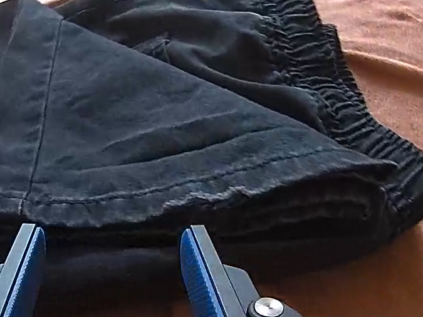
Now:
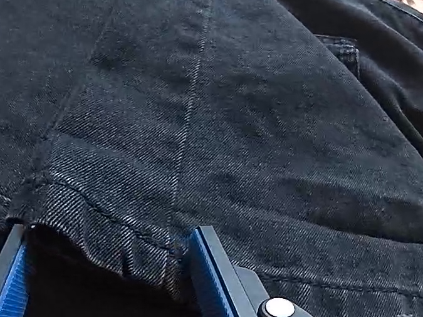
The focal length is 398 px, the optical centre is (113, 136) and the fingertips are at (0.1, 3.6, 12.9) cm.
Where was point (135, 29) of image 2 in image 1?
[5, 100]
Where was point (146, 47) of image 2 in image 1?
[12, 108]
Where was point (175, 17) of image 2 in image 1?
[29, 82]
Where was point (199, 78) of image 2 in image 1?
[46, 112]
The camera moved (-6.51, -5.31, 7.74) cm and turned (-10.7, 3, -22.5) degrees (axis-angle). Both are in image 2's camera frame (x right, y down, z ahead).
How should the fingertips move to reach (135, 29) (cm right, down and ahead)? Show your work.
Same point in image 1: (5, 100)
Lens distortion: small
With the camera's turn undone = (5, 100) rotated by (10.7, -3, 22.5) degrees = (16, -22)
Disparity in x = 16 − 135 = -119 px
Pixels from centre = 16 − 113 = -97 px
Depth = (focal length × move right − pixels from centre × move ahead) / disparity = (398 × (-6.51) − (-97) × 7.74) / (-119) = (-2590.98 − (-750.78)) / (-119) = -1840.2 / (-119) = 15.5 cm
Right of the camera = (x − centre x) × depth / focal length = (135 − 113) × 15.5 / 398 = 0.9 cm
Down from the camera = (y − centre y) × depth / focal length = (29 − 136) × 15.5 / 398 = -4.2 cm
Offset = (right, down, depth) − fingertips = (0.9, -4.2, 15.5) − (0.1, 3.6, 12.9) = (0.8, -7.8, 2.6) cm
Would closing now pinch that exact spot? no
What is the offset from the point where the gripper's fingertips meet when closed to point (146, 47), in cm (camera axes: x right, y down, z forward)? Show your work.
Same point in image 1: (12, 108)
Lens distortion: small
With the camera's turn undone = (12, 108) rotated by (10.7, -3, 22.5) degrees = (20, -11)
Disparity in x = 20 − 146 = -126 px
Pixels from centre = 20 − 113 = -93 px
Depth = (focal length × move right − pixels from centre × move ahead) / disparity = (398 × (-6.51) − (-93) × 7.74) / (-126) = (-2590.98 − (-719.82)) / (-126) = -1871.16 / (-126) = 14.9 cm
Right of the camera = (x − centre x) × depth / focal length = (146 − 113) × 14.9 / 398 = 1.2 cm
Down from the camera = (y − centre y) × depth / focal length = (47 − 136) × 14.9 / 398 = -3.3 cm
Offset = (right, down, depth) − fingertips = (1.2, -3.3, 14.9) − (0.1, 3.6, 12.9) = (1.1, -6.9, 2.0) cm
Would closing now pinch that exact spot? no
